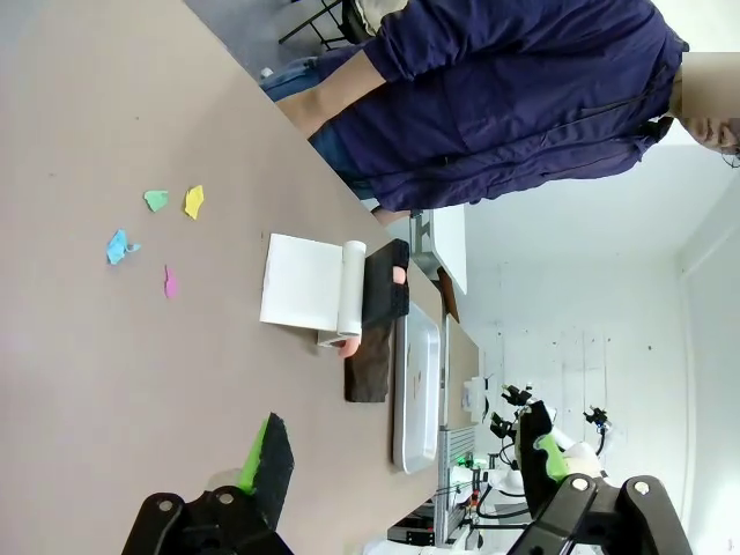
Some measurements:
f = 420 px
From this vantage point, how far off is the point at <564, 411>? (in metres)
3.51 m
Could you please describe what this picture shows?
A sideways view of a workspace shows a person in a dark blue top standing by a tabletop with small colourful scraps, a white pad or roll, dark blocks and a tray, with black and green gripper jaws at the edge.
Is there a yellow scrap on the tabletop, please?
Yes, there is.
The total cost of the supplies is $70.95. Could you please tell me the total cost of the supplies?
$70.95
